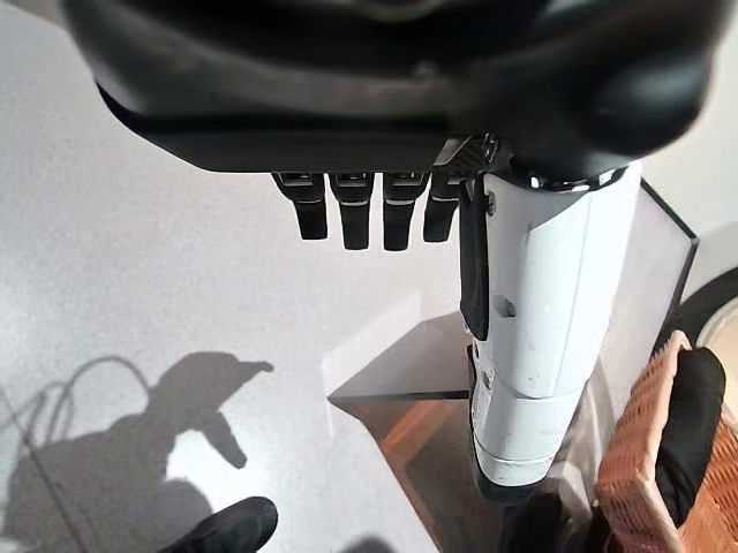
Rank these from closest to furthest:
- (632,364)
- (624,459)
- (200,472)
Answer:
(624,459)
(200,472)
(632,364)

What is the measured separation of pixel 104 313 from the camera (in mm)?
512

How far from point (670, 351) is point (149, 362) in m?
0.654

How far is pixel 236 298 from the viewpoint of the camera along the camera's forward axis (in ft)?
1.990

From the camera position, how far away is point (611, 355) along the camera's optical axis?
1.110m

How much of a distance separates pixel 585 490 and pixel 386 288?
599 millimetres

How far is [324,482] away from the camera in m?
0.548

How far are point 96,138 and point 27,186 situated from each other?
0.129 metres

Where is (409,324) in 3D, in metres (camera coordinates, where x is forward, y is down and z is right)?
(0.751, 0.107, 0.060)

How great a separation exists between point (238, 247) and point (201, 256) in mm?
62

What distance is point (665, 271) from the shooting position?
1.559 m

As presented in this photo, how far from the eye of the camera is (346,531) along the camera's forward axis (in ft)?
1.748

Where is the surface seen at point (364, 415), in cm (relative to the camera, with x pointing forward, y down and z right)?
(62.1, 24.0, -2.5)

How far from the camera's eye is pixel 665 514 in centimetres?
28.2

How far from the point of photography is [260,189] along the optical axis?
2.361ft

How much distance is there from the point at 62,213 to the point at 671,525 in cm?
78.3

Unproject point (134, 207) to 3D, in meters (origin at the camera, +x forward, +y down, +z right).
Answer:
(0.591, -0.100, -0.390)

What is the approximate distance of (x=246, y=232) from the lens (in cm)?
66.6

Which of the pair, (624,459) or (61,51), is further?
(61,51)

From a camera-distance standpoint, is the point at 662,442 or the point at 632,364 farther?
the point at 632,364

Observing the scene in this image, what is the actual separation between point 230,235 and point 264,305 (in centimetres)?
14.0

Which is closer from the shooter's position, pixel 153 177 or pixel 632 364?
pixel 153 177

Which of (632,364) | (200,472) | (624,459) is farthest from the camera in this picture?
(632,364)
